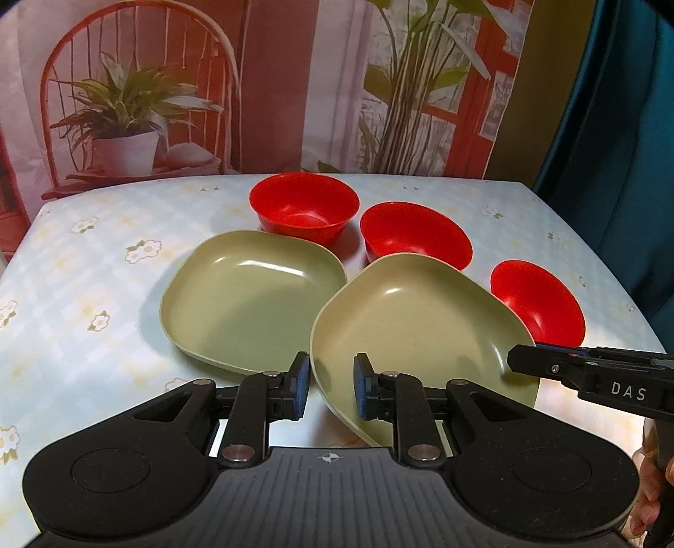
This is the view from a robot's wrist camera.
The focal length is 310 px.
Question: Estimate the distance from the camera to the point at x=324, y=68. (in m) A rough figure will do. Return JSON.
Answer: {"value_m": 0.42}

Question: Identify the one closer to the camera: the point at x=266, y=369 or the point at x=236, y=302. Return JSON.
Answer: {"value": "point at x=266, y=369"}

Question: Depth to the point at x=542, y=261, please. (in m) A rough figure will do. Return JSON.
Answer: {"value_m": 0.39}

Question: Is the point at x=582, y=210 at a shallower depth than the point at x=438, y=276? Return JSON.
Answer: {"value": false}

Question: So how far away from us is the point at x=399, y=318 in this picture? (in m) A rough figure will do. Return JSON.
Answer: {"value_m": 0.21}

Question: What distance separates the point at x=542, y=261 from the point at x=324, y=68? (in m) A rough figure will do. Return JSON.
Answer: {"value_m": 0.45}

